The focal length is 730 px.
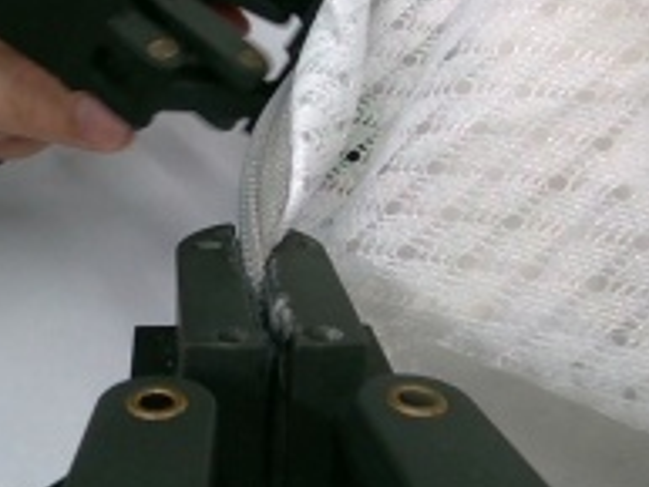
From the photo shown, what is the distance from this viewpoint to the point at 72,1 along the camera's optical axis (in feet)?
0.491

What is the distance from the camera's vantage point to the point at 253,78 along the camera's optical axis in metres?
0.159

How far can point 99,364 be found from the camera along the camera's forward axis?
231 millimetres

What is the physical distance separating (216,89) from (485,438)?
0.112 meters

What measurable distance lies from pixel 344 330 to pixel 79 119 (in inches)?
4.96

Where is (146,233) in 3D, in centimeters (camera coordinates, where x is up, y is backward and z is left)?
(0.4, -25.5, 6.4)

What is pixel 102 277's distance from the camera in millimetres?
249

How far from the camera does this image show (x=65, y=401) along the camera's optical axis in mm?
226

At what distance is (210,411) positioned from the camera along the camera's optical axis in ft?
0.228

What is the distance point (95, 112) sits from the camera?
0.180 metres

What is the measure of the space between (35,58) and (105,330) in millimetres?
105

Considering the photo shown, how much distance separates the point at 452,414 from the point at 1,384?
8.01 inches

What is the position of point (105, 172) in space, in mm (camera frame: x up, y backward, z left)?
(28, -277, 85)

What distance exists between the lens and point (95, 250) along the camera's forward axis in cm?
25.6

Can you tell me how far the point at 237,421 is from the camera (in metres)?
0.080

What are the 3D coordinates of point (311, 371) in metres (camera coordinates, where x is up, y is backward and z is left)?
(-0.014, -0.079, 0.002)

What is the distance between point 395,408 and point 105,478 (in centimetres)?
2.8
